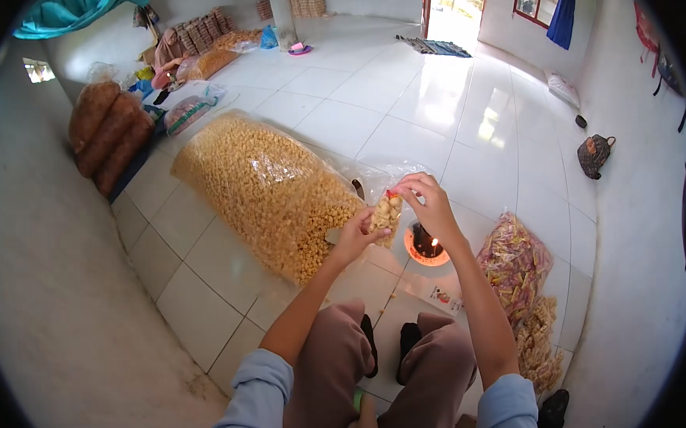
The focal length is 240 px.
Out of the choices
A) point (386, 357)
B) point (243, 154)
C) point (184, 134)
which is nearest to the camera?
point (386, 357)

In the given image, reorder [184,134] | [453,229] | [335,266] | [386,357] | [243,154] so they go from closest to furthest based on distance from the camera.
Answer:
[453,229] → [335,266] → [386,357] → [243,154] → [184,134]

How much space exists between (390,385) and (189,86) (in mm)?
2771

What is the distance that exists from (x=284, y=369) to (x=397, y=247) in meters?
0.62

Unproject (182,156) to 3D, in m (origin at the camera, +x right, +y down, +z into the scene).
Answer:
(-0.686, -0.252, 0.844)

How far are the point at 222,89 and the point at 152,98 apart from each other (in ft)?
4.28

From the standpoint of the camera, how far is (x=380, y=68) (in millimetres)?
1539

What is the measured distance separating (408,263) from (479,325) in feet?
1.77

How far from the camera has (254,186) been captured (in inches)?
30.41

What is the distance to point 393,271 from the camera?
797 mm

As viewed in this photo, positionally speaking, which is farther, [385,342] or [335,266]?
[385,342]

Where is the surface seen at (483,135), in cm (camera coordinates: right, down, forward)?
(173.0, -96.4, 246.7)

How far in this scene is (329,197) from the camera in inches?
33.62

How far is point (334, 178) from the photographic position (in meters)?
0.86

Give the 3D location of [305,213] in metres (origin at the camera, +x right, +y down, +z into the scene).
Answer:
(-0.128, -0.002, 0.829)

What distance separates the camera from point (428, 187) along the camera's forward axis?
344 mm

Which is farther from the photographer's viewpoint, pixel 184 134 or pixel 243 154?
pixel 184 134

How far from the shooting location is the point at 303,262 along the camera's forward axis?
780 mm

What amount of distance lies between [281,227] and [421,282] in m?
0.51

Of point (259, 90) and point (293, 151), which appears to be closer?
point (293, 151)

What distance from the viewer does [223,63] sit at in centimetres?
187.9

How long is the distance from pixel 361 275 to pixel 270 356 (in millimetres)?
525

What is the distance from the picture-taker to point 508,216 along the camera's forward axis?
801mm
